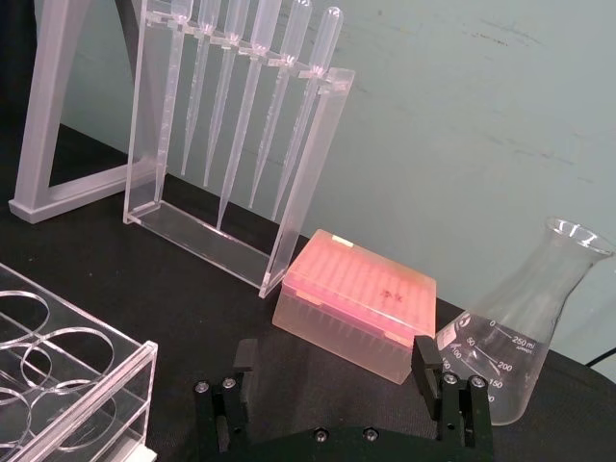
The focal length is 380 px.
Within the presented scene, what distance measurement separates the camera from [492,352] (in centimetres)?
25.7

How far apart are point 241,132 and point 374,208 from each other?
44.3cm

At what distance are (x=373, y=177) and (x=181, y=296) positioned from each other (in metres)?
0.470

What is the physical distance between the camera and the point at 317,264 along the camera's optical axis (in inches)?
11.53

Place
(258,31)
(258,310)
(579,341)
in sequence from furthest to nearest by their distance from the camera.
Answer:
(579,341) > (258,310) > (258,31)

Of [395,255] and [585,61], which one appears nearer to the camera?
[585,61]

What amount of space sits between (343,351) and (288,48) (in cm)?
22.1

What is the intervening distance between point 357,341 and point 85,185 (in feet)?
0.962

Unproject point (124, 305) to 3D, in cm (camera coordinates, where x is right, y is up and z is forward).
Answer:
(-13.2, -5.3, 27.2)

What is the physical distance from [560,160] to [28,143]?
66.3cm

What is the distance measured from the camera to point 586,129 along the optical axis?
1.776 ft

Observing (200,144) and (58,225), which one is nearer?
(58,225)

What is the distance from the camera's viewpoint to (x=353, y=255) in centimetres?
31.9

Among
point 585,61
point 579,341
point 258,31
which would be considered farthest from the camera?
point 579,341

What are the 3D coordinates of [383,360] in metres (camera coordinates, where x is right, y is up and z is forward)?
(0.056, -0.094, 0.276)

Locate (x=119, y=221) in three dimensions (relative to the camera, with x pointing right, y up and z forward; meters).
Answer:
(-0.175, 0.009, 0.351)

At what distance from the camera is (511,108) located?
564mm

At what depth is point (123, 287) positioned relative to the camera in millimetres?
286

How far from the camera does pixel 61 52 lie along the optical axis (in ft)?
0.900

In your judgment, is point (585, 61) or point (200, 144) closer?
point (585, 61)

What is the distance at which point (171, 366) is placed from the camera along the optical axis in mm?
241

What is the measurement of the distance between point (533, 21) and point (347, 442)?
2.025 feet

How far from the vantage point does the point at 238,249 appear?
365 mm
